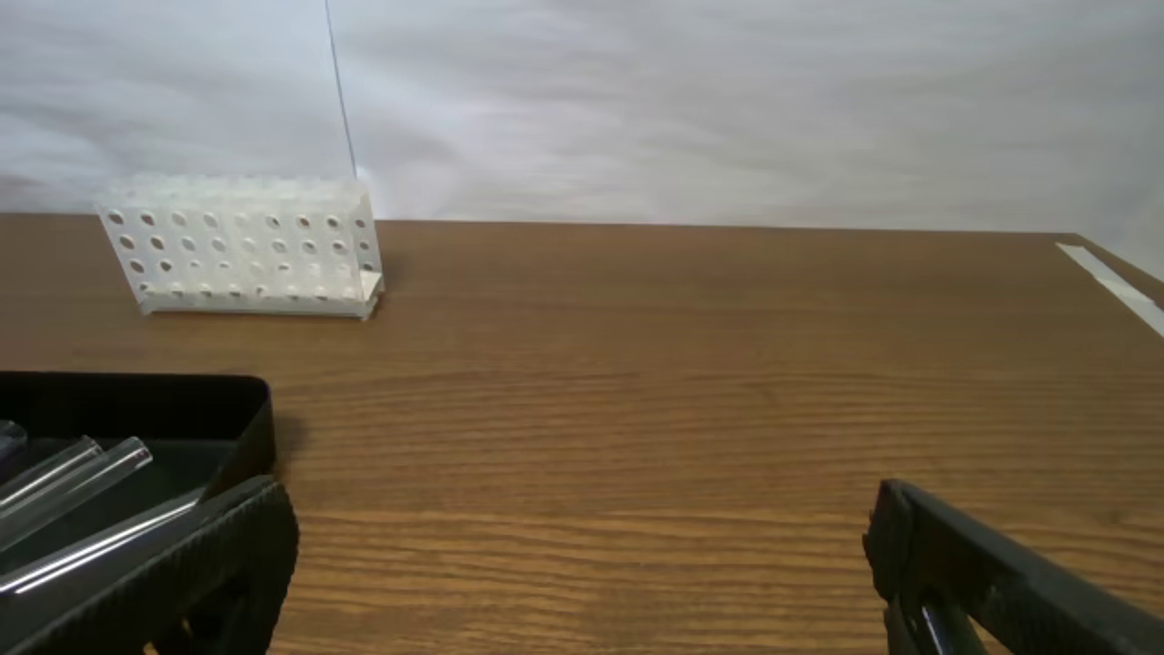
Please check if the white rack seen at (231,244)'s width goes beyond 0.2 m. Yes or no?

No.

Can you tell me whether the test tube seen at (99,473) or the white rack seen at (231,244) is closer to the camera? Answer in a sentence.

The test tube is in front.

